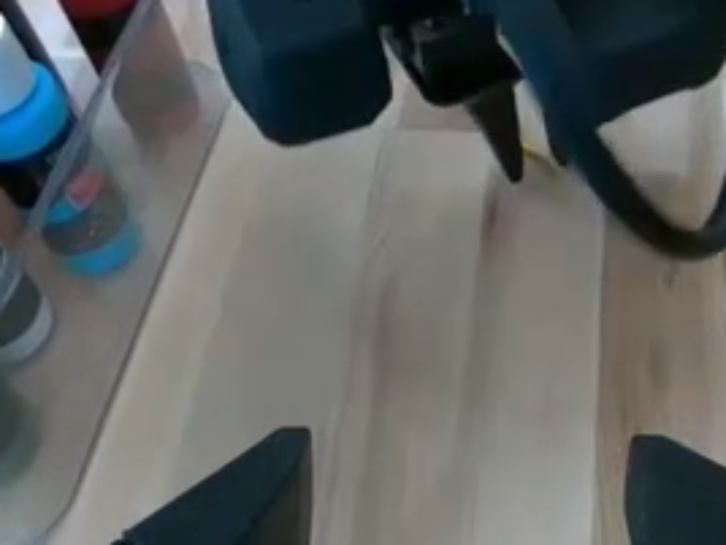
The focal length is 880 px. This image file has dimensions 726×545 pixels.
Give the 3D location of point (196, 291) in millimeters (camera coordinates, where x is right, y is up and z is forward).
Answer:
(-61, -7, 327)

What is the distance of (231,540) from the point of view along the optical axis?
0.074m

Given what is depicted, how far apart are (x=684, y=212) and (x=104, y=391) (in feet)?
0.703

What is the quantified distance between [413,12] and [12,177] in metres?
0.137

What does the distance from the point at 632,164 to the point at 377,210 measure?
97mm

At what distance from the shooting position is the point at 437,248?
32.0 cm

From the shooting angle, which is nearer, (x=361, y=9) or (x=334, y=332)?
(x=361, y=9)

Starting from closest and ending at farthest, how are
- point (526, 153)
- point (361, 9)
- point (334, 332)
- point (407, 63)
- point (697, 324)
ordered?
point (361, 9), point (407, 63), point (697, 324), point (334, 332), point (526, 153)

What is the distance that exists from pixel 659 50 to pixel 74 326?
0.733 feet

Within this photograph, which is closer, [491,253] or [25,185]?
[25,185]

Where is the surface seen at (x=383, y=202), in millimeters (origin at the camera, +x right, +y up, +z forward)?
(8, 26, 337)

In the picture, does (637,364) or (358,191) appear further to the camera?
(358,191)

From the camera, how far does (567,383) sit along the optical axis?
280mm

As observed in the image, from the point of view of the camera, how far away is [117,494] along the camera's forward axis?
0.283 metres

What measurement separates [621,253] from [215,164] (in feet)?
0.540

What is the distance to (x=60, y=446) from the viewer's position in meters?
0.295

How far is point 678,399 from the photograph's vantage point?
27.1cm

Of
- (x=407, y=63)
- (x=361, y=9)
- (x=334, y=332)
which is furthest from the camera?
(x=334, y=332)

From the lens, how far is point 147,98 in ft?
1.082

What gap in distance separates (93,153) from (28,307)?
0.060 m

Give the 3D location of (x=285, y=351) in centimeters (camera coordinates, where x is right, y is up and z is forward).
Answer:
(-2.7, -2.8, 30.5)

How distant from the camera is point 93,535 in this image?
276mm

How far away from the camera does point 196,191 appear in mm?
355
